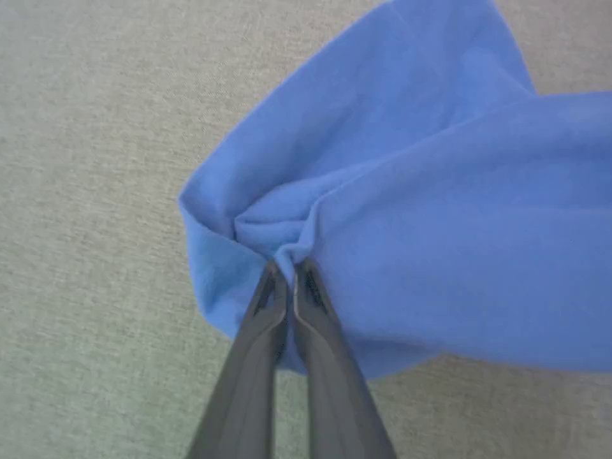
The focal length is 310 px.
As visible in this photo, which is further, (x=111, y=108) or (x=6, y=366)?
(x=111, y=108)

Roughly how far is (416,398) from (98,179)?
6.19 inches

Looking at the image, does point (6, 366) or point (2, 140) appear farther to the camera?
point (2, 140)

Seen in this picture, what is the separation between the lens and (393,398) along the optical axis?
110 mm

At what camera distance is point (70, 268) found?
12.6cm

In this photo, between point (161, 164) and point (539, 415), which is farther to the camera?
point (161, 164)

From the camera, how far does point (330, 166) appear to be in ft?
0.42

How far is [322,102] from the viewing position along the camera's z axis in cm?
12.4

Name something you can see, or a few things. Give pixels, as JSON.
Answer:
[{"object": "blue sleeve", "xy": [469, 224]}]

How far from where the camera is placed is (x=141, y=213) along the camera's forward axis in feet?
0.43

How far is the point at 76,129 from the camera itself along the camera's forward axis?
0.482 ft

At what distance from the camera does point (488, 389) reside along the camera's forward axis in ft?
0.37

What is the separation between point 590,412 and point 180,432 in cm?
14.5

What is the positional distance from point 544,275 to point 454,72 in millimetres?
88

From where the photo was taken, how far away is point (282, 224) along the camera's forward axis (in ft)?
0.39

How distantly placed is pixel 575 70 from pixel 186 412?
0.24 meters

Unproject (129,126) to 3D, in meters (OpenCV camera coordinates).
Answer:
(-0.085, -0.049, 0.147)

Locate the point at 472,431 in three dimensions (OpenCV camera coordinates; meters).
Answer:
(0.057, 0.069, 0.108)
